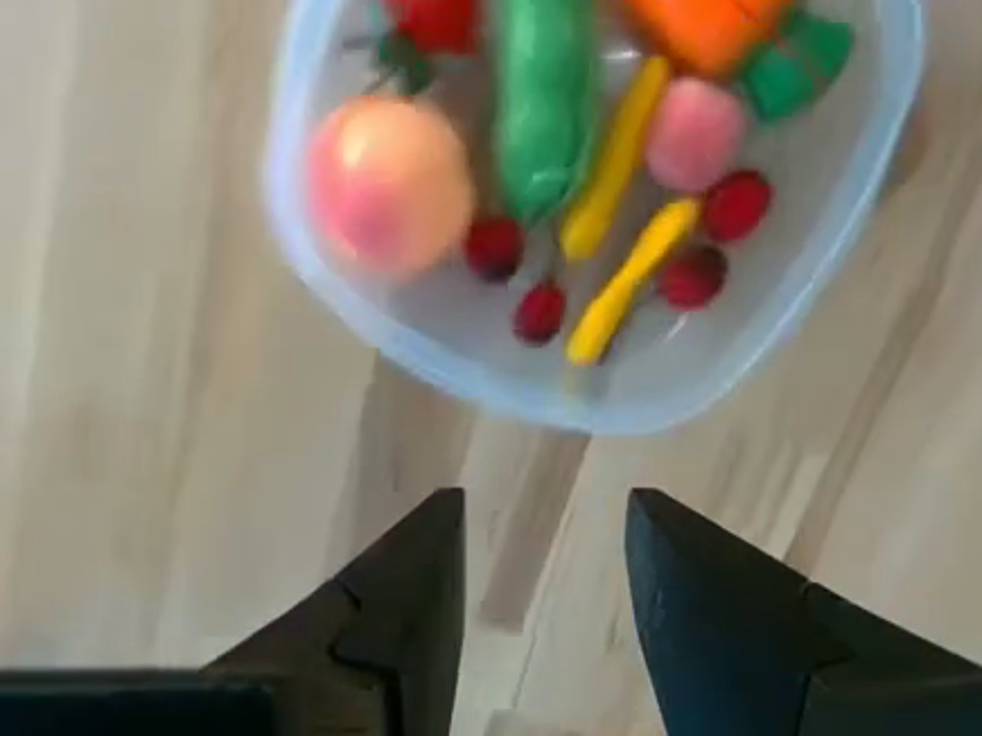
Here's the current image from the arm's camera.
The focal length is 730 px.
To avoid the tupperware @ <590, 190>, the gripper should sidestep left.
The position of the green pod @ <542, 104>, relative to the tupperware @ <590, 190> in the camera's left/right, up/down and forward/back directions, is 16 mm left, 20 mm up and 19 mm back.
